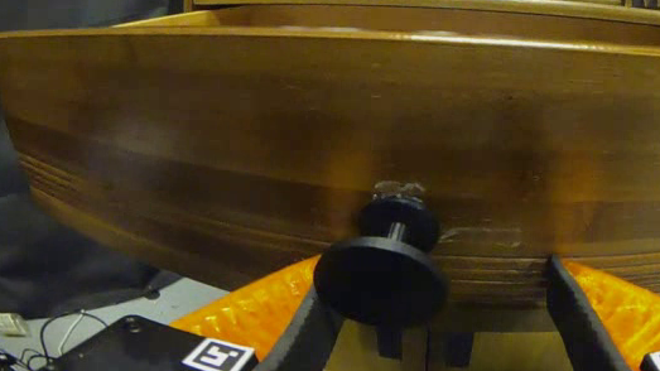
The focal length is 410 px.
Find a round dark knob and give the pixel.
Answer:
(381, 278)

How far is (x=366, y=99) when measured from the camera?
11.9cm

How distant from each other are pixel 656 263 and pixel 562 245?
0.043m

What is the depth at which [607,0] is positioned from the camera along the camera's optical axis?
0.421 metres

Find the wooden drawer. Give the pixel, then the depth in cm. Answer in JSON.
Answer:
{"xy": [452, 130], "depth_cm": 11.6}

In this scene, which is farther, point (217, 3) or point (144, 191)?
point (217, 3)

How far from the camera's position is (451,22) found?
30.8 cm

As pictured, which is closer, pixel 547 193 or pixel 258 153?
pixel 547 193

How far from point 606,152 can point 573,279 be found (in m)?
0.049

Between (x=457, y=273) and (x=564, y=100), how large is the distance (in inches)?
3.20

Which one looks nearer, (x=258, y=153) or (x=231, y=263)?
(x=258, y=153)

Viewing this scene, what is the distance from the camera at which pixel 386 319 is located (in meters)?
0.120

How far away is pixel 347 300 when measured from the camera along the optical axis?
0.399ft

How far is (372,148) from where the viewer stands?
0.419ft

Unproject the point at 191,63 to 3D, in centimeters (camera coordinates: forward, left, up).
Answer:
(13.5, 5.1, 4.4)

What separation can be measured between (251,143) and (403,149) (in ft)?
0.174

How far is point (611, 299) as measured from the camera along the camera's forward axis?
10.0 centimetres

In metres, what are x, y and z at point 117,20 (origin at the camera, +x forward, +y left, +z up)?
(0.785, 0.514, 0.368)

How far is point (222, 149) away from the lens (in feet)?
0.490
